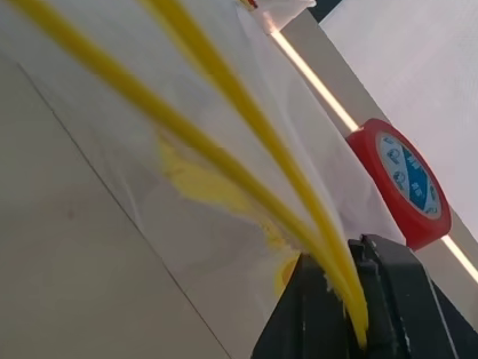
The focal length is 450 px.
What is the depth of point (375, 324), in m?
0.064
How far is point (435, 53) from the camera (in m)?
0.704
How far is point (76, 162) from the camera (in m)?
0.187
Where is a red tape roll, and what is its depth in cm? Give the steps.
Location: (399, 185)
Opposite edges: (368, 120), (437, 239)
Size in the image = √((437 - 368)² + (239 - 120)²) = 138 px
Physical size ≈ 10.9 cm
Depth = focal length × physical size / size in the image = 450 × 10.9 / 138 = 35.5 cm
